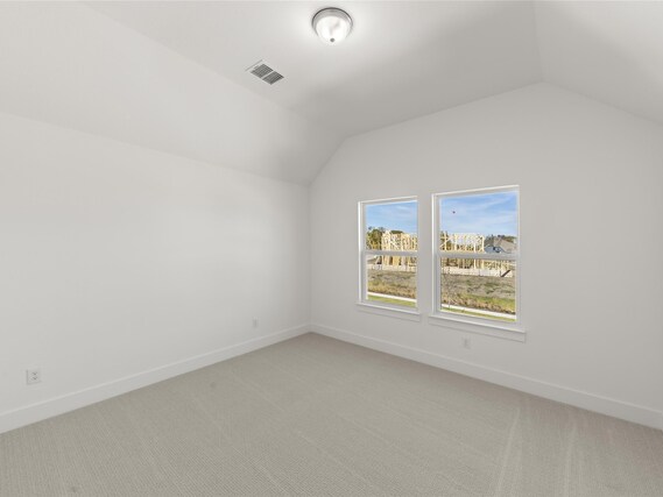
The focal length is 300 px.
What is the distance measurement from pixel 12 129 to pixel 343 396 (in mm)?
3346

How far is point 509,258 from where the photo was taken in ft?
9.40

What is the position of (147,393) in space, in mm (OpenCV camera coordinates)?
(-1678, 1333, 2736)

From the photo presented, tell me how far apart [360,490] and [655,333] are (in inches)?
95.4

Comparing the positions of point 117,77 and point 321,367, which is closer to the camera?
point 117,77

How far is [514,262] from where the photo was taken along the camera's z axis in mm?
2877

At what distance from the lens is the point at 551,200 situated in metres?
2.58

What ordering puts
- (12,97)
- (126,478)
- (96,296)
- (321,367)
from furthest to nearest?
(321,367) → (96,296) → (12,97) → (126,478)

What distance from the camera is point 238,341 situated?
3675 mm

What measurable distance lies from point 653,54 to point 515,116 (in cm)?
121

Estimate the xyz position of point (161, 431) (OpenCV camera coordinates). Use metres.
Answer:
(-1.24, 1.33, 2.18)

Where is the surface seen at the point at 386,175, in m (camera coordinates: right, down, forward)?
(0.69, -0.91, 3.69)

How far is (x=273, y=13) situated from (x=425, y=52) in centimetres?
115

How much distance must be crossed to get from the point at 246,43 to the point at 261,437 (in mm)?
2831

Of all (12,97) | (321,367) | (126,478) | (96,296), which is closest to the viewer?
(126,478)

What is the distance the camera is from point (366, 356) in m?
3.57

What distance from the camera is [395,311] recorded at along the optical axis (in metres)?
3.62

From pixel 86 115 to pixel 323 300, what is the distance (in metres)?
3.31

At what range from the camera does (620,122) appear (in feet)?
7.48

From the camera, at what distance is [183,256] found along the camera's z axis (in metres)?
3.22

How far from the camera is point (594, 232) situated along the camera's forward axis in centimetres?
239

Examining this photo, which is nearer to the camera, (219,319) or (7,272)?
(7,272)

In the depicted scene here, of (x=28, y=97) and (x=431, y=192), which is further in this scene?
(x=431, y=192)
